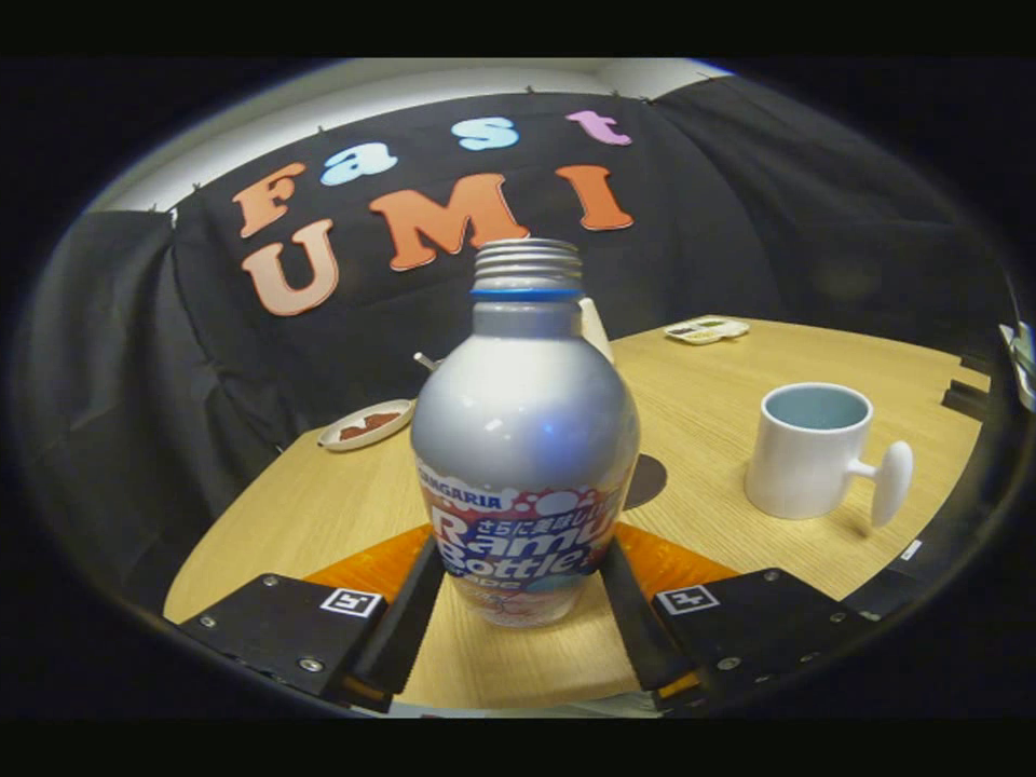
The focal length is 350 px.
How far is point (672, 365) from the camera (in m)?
0.416
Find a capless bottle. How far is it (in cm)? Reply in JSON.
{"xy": [522, 452], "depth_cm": 8.1}
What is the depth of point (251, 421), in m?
0.732
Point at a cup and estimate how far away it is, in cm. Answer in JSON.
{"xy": [809, 448], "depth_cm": 12.6}
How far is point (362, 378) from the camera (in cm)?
75.1
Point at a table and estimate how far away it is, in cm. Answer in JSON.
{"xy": [727, 377], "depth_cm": 33.8}
